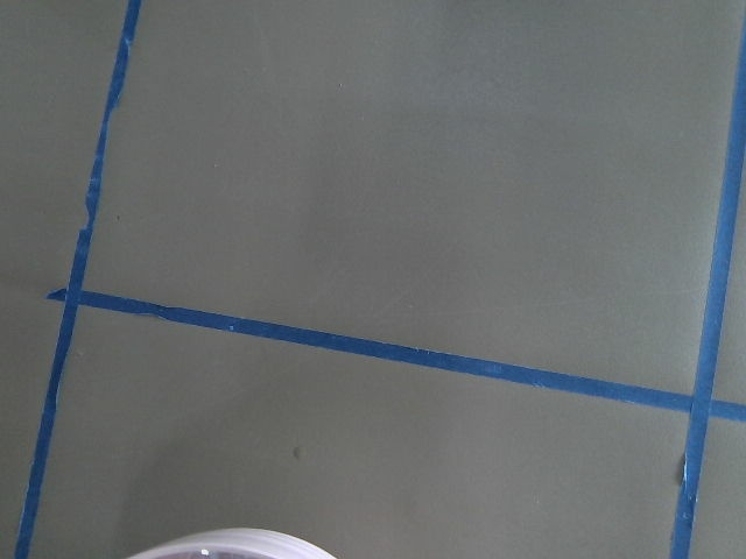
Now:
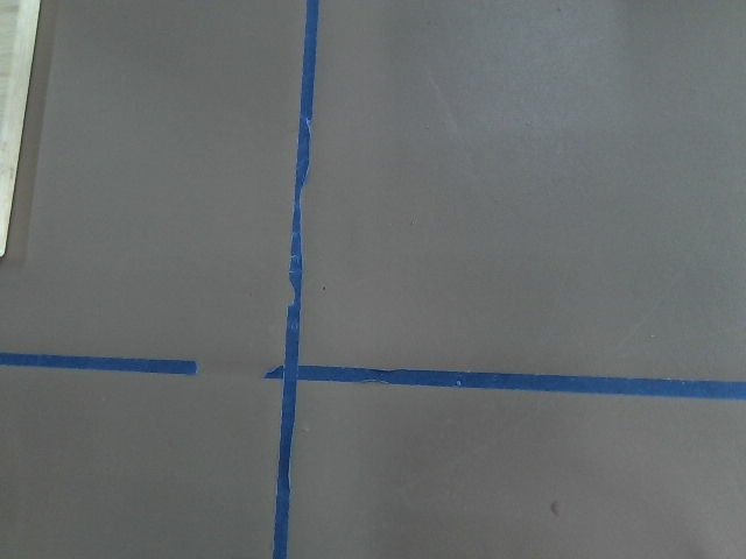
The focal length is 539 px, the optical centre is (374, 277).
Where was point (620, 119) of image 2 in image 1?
[424, 97]
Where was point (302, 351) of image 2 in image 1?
[87, 276]
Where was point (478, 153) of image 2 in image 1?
[288, 106]
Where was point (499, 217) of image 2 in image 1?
[297, 173]
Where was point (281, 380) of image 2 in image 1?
[63, 302]
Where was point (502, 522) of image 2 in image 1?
[249, 460]
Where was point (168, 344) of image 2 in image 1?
out of view
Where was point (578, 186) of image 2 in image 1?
[374, 156]
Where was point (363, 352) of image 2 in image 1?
[146, 285]
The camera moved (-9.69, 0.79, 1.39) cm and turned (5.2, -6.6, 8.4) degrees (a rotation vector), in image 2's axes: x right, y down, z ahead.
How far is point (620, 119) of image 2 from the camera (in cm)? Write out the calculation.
In image 1: (424, 97)
Lens distortion: small
With the camera's turn undone = (424, 97) rotated by (-5.2, 6.6, -8.4) degrees = (462, 138)
Parallax in x = 462 - 620 = -158 px
Pixels from centre = 462 - 374 = 88 px
Depth = (focal length * move right - pixels from centre * move ahead) / parallax = (539 * (-9.69) - 88 * 1.39) / (-158) = (-5222.91 - 122.32) / (-158) = -5345.23 / (-158) = 33.8 cm
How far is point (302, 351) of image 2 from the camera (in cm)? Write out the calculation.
In image 1: (87, 276)
Lens distortion: small
With the camera's turn undone = (87, 276) rotated by (-5.2, 6.6, -8.4) degrees = (167, 359)
Parallax in x = 167 - 302 = -135 px
Pixels from centre = 167 - 374 = -207 px
Depth = (focal length * move right - pixels from centre * move ahead) / parallax = (539 * (-9.69) - (-207) * 1.39) / (-135) = (-5222.91 - (-287.73)) / (-135) = -4935.18 / (-135) = 36.6 cm
